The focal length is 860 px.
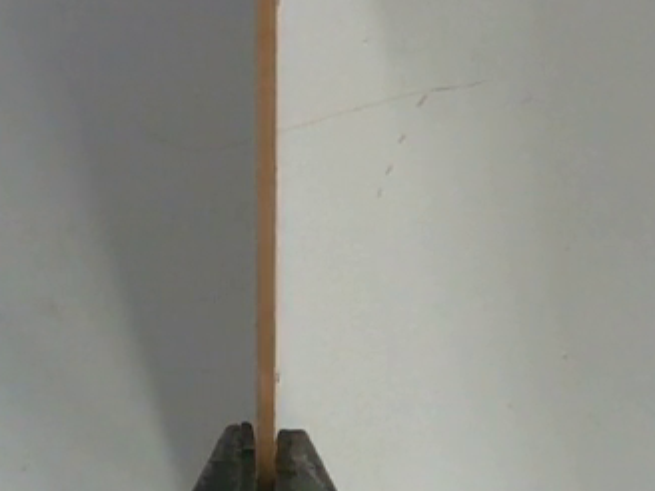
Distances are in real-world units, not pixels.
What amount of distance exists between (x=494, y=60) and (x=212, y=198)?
145mm

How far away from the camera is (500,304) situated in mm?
430

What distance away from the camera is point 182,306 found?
43.0cm

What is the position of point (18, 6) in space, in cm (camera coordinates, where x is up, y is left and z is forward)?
(10.9, 14.2, 39.9)

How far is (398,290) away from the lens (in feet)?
1.405

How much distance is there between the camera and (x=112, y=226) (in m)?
0.421

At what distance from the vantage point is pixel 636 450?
0.449 metres

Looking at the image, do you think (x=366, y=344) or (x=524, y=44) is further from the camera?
(x=366, y=344)

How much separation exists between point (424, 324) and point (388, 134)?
0.312 feet

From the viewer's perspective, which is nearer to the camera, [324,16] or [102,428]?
[324,16]

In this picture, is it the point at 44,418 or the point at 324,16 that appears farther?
the point at 44,418

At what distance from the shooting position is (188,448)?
17.58 inches

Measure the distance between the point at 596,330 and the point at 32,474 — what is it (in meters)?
0.305

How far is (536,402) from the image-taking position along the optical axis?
0.442 meters

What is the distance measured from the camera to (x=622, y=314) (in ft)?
1.417

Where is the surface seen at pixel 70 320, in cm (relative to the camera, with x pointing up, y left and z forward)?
(-3.8, 13.1, 43.1)

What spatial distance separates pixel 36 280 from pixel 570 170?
0.265 metres

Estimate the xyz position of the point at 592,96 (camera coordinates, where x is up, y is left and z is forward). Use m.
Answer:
(0.067, -0.120, 0.409)

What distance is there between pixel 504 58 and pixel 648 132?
0.076m

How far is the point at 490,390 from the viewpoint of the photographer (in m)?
0.440

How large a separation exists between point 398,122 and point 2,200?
0.639 ft
